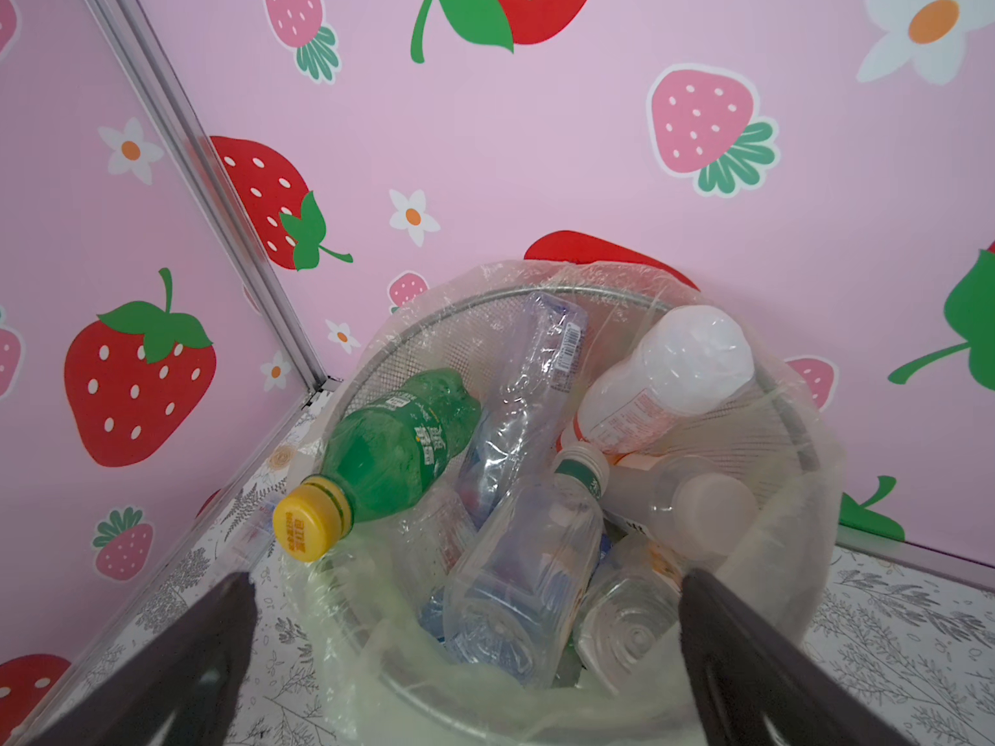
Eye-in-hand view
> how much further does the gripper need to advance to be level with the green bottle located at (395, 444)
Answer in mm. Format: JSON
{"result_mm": 129}
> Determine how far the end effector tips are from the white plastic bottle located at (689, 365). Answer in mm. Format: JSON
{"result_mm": 194}
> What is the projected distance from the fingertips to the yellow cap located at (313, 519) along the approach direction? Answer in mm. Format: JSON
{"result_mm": 78}
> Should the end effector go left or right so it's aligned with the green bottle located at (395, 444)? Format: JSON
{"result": "left"}
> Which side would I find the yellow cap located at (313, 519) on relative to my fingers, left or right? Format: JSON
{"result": "left"}
